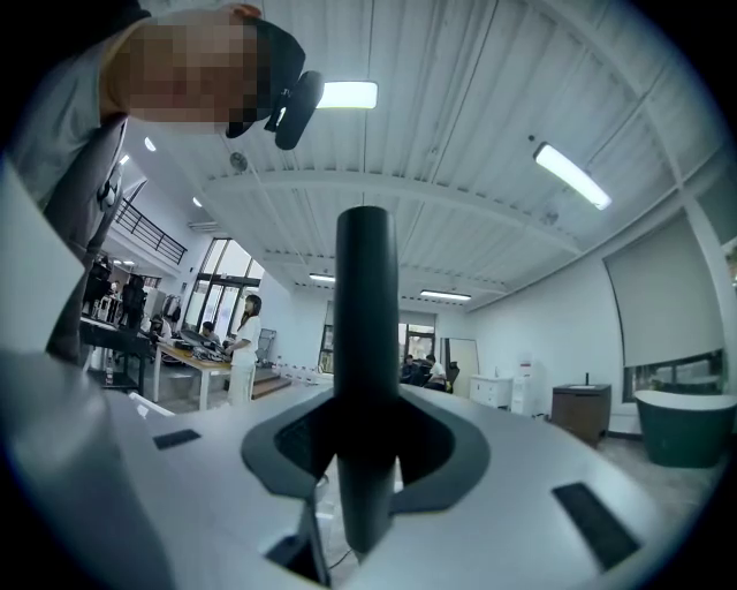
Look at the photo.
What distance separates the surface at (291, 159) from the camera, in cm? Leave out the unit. 145
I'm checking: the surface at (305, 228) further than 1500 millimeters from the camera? yep
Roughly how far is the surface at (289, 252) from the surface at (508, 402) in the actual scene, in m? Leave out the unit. 5.61
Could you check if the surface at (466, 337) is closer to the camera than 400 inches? yep
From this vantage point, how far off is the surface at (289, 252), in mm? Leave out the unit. 3378
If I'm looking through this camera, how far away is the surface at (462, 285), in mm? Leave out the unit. 3416
